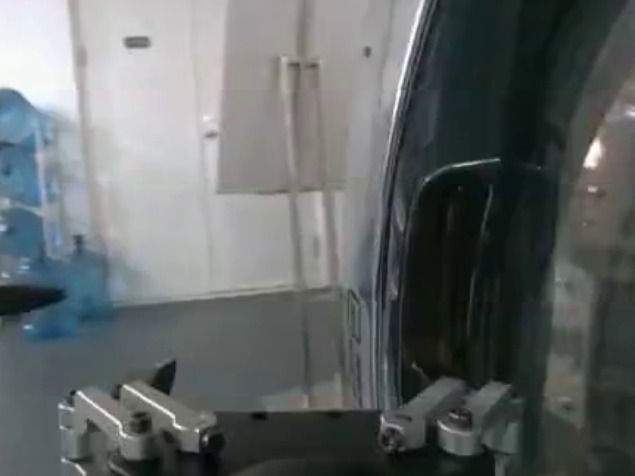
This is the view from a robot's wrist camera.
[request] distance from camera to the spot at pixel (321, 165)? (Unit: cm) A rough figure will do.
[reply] Approx. 138 centimetres.
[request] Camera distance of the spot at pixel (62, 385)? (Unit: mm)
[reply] Approx. 1736 millimetres.
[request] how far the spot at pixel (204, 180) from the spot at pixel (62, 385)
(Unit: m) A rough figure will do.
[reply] Approx. 1.53 metres.
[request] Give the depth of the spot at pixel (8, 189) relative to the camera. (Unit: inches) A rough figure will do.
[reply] Approx. 96 inches.
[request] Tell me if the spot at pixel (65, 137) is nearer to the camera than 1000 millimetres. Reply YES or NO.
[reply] NO.
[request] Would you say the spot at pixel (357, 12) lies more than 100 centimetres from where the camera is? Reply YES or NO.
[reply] YES.
